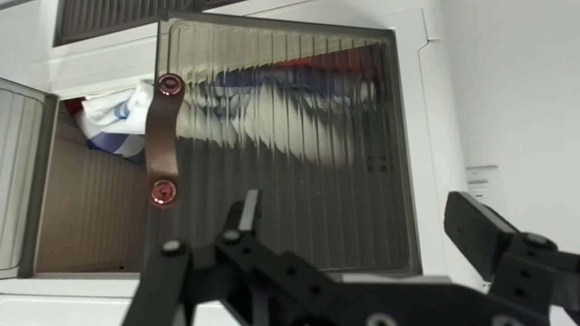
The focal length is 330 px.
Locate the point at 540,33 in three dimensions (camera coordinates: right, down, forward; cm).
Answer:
(41.3, -21.4, 54.9)

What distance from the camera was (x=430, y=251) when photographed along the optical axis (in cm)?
25.7

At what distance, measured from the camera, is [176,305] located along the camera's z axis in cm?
8.4

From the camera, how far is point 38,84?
381mm

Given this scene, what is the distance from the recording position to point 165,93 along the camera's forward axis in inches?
9.64

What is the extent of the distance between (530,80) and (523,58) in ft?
0.131

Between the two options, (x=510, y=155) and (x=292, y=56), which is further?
(x=510, y=155)

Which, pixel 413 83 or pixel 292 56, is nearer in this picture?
pixel 413 83

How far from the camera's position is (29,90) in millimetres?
373

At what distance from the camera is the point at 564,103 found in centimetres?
51.9

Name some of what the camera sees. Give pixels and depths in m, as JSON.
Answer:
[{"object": "strap handle", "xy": [162, 144], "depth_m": 0.226}]

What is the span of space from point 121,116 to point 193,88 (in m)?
0.093

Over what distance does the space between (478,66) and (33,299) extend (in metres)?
0.686

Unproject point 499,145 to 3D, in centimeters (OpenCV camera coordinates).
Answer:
(33.5, -2.9, 53.3)

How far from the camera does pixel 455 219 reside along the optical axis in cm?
15.2

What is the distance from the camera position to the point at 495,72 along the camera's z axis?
55.6cm

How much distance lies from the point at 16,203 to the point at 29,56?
0.171m

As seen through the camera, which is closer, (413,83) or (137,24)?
(413,83)
